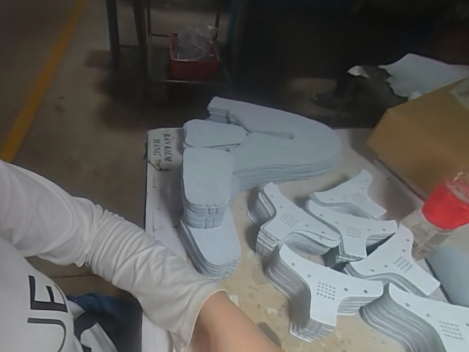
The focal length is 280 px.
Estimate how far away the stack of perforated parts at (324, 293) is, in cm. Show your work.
Endpoints: (272, 255), (379, 297)
True size ≈ 14.0 cm
Size in the image = √((379 - 272)² + (297 - 255)²) = 115 px
Depth = focal length × true size / size in the image = 280 × 14.0 / 115 = 34.1 cm
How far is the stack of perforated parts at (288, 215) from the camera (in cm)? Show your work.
Endpoints: (257, 236), (339, 236)
True size ≈ 12.1 cm
Size in the image = 339 - 257 = 82 px
Depth = focal length × true size / size in the image = 280 × 12.1 / 82 = 41.3 cm
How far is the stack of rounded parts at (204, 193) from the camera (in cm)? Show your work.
Endpoints: (208, 148), (205, 228)
True size ≈ 10.2 cm
Size in the image = √((208 - 205)² + (228 - 148)²) = 80 px
Depth = focal length × true size / size in the image = 280 × 10.2 / 80 = 35.7 cm
